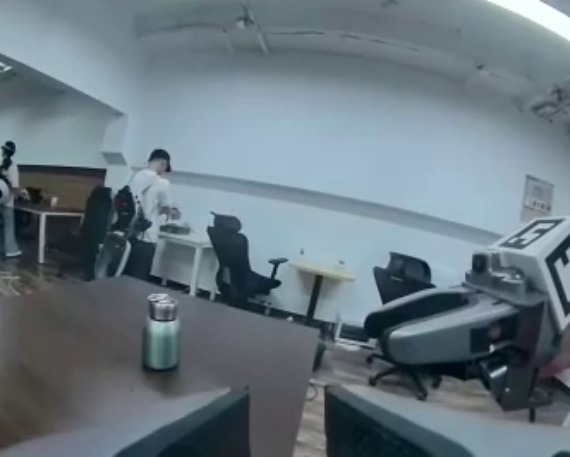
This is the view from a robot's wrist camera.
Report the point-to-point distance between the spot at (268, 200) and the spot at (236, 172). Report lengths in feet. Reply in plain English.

Around 1.7ft.

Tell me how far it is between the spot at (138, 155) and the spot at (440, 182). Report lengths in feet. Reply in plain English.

About 12.6ft, straight-line.

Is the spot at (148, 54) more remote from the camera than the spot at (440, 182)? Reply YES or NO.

YES.

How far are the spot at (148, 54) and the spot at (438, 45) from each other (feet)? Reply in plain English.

Straight line: 12.2ft.

